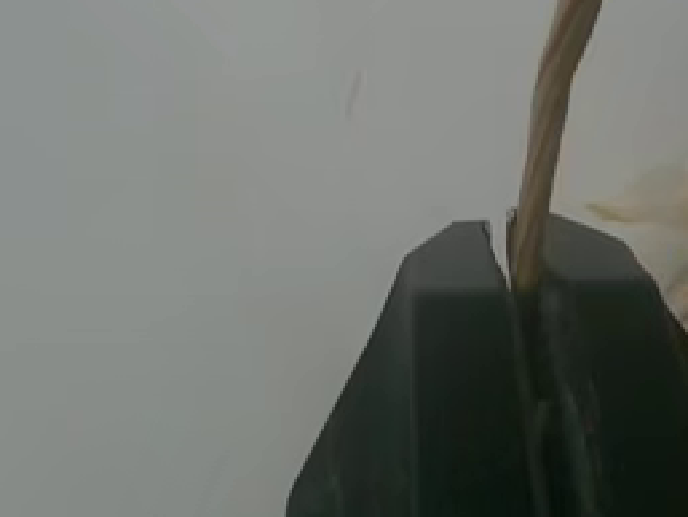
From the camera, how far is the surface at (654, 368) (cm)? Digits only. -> 6.8
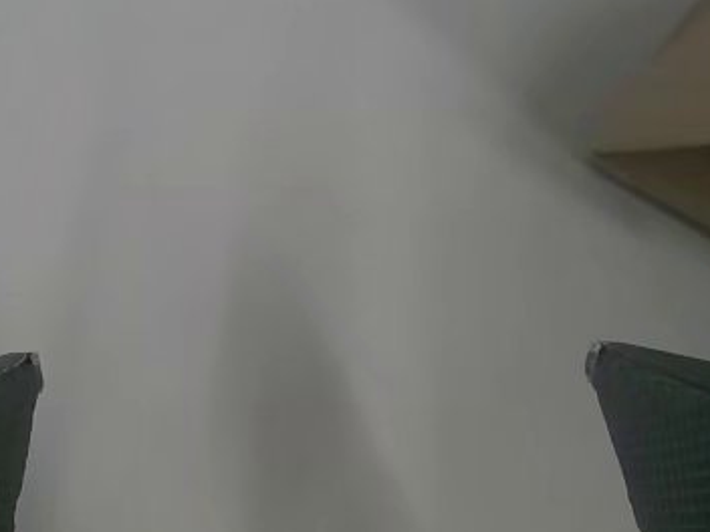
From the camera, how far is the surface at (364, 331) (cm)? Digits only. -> 15.3
